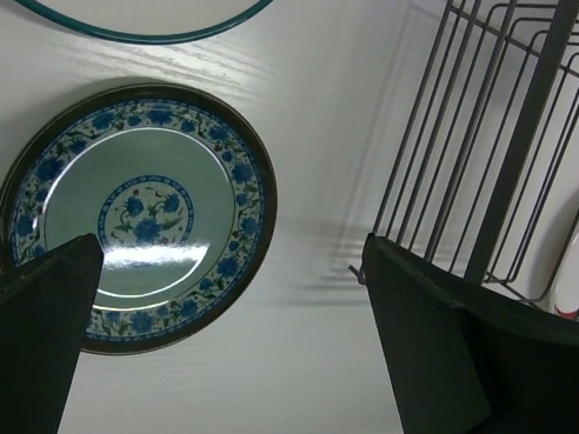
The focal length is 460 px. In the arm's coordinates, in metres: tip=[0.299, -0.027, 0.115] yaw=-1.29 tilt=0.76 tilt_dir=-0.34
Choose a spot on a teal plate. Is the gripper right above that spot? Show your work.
Teal plate: at (155, 168)
Where the gripper would land: (135, 174)
Error right in the image ≈ 0.011 m
Error up in the image ≈ 0.002 m
Image right, in the arm's axes = (cos(yaw), sin(yaw)) = (cos(-1.29), sin(-1.29)) = (0.277, -0.961)
Image up, in the arm's axes = (-sin(yaw), cos(yaw)) = (0.961, 0.277)
Move = error right × image right + error up × image up = 0.011 × (0.277, -0.961) + 0.002 × (0.961, 0.277) = (0.005, -0.010) m
Goal = tip + move = (0.299, -0.027) + (0.005, -0.010) = (0.304, -0.037) m
Distance to move = √(0.005² + (-0.010)²) = 0.011 m
Lined up (within 0.02 m)? 0.011 < 0.02, so yes
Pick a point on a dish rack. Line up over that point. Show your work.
Dish rack: at (519, 66)
Where the gripper would land: (135, 174)
Error right in the image ≈ 0.317 m
Error up in the image ≈ 0.050 m
Image right, in the arm's axes = (cos(yaw), sin(yaw)) = (cos(-1.29), sin(-1.29)) = (0.277, -0.961)
Image up, in the arm's axes = (-sin(yaw), cos(yaw)) = (0.961, 0.277)
Move = error right × image right + error up × image up = 0.317 × (0.277, -0.961) + 0.050 × (0.961, 0.277) = (0.136, -0.291) m
Goal = tip + move = (0.299, -0.027) + (0.136, -0.291) = (0.435, -0.318) m
Distance to move = √(0.136² + (-0.291)²) = 0.321 m
Already lined up (within 0.02 m)? 0.321 ≥ 0.02, so no
